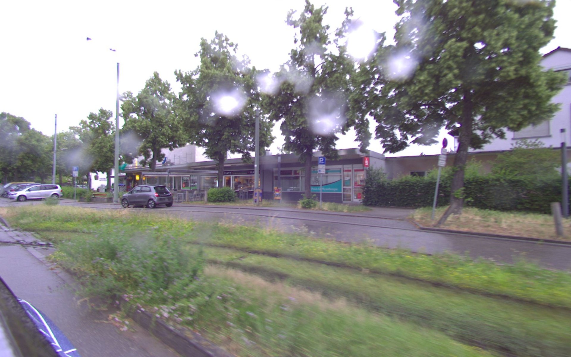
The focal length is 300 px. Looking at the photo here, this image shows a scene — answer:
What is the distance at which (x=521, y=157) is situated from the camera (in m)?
18.5

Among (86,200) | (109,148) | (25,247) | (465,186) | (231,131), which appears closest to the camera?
(25,247)

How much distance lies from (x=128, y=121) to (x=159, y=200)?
40.1ft

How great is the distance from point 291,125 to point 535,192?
12414 millimetres

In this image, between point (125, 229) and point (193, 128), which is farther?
point (193, 128)

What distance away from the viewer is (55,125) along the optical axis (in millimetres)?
40807

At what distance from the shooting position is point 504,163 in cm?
1702

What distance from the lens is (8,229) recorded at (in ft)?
33.7

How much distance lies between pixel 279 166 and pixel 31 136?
51895mm

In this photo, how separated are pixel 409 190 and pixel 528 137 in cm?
806

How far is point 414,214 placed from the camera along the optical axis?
13.9 metres

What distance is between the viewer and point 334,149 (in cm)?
1847

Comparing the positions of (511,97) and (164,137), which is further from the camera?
(164,137)

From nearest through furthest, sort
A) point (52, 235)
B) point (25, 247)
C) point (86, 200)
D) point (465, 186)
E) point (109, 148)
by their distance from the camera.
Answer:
point (25, 247)
point (52, 235)
point (465, 186)
point (86, 200)
point (109, 148)

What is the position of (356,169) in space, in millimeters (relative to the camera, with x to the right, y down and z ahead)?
(5582, -572, 21939)

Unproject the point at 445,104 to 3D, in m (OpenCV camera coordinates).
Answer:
(7.39, -3.18, 13.31)

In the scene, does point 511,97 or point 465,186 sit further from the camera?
point 465,186

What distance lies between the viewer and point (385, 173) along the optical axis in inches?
910

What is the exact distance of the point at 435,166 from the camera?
22.3 meters

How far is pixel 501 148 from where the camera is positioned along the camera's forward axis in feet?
63.0

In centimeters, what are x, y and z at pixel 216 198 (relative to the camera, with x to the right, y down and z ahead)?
(-493, 158, 2278)

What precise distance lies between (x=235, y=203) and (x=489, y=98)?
56.2ft

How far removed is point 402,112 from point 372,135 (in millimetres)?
4609
